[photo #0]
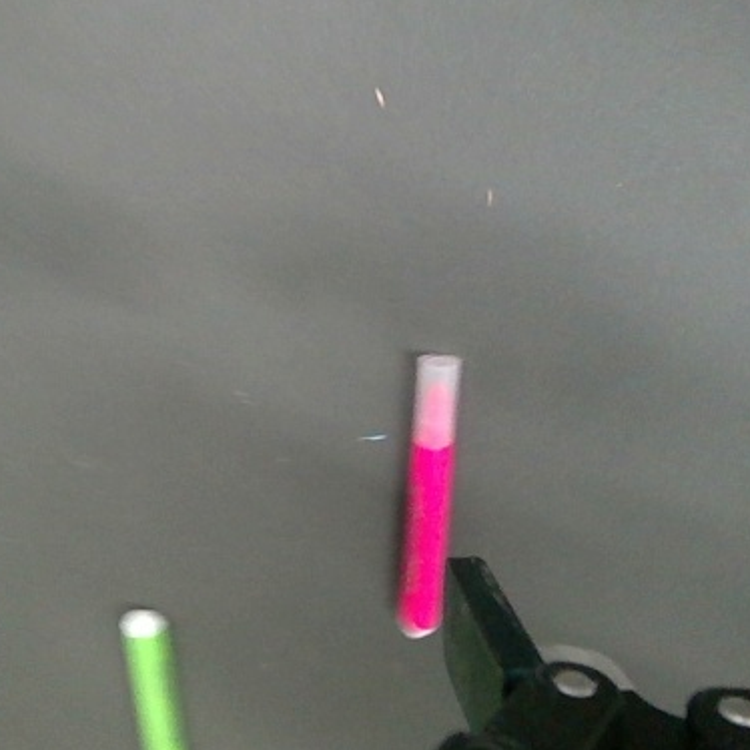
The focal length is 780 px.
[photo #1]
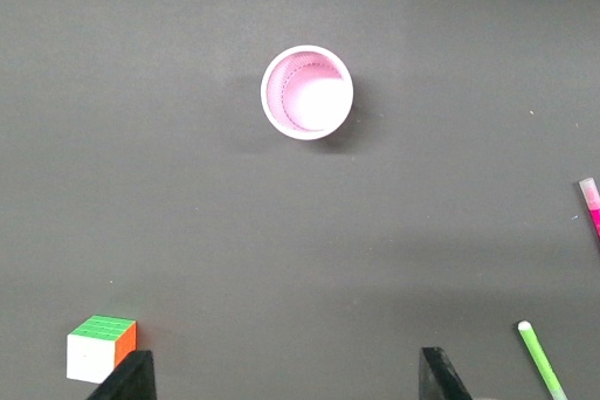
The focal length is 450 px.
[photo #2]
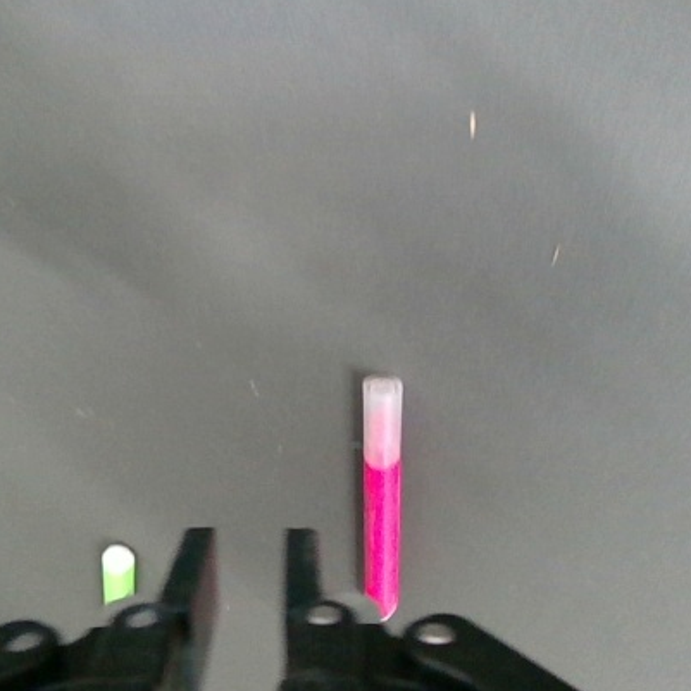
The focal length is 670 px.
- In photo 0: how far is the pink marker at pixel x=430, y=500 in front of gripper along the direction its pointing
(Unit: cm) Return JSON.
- {"result_cm": 15.4}
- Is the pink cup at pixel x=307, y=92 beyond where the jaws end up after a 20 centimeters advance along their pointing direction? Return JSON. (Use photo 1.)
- {"result": true}
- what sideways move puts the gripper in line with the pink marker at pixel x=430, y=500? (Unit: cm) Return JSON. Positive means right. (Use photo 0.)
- {"right_cm": 7.6}
